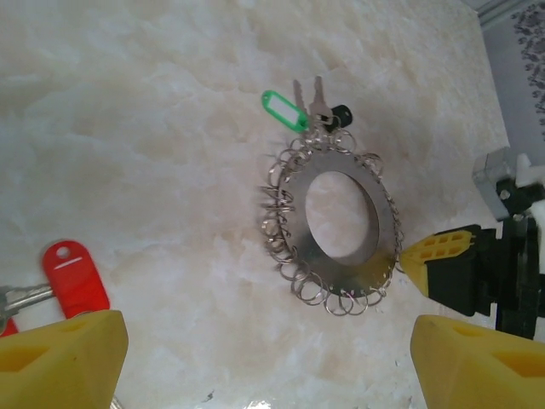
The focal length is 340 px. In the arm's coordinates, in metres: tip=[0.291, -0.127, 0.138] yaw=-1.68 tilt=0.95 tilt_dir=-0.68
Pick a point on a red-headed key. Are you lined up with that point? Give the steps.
Red-headed key: at (75, 277)
Going straight down, the gripper lands at: (135, 318)
Error right in the image ≈ -0.033 m
Error up in the image ≈ 0.020 m
Image right, in the arm's axes = (cos(yaw), sin(yaw)) = (cos(-1.68), sin(-1.68)) = (-0.109, -0.994)
Image up, in the arm's axes = (-sin(yaw), cos(yaw)) = (0.994, -0.109)
Move = error right × image right + error up × image up = -0.033 × (-0.109, -0.994) + 0.020 × (0.994, -0.109) = (0.023, 0.031) m
New position = tip + move = (0.291, -0.127) + (0.023, 0.031) = (0.314, -0.096) m
Length of the move = √(0.023² + 0.031²) = 0.039 m
Lined up (within 0.02 m)? 0.039 ≥ 0.02, so no
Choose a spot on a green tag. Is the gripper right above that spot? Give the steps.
Green tag: at (283, 109)
Going straight down, the gripper lands at: (135, 318)
Error right in the image ≈ 0.105 m
Error up in the image ≈ 0.173 m
Image right, in the arm's axes = (cos(yaw), sin(yaw)) = (cos(-1.68), sin(-1.68)) = (-0.109, -0.994)
Image up, in the arm's axes = (-sin(yaw), cos(yaw)) = (0.994, -0.109)
Move = error right × image right + error up × image up = 0.105 × (-0.109, -0.994) + 0.173 × (0.994, -0.109) = (0.161, -0.123) m
New position = tip + move = (0.291, -0.127) + (0.161, -0.123) = (0.452, -0.250) m
Length of the move = √(0.161² + (-0.123)²) = 0.203 m
Lined up (within 0.02 m)? 0.203 ≥ 0.02, so no
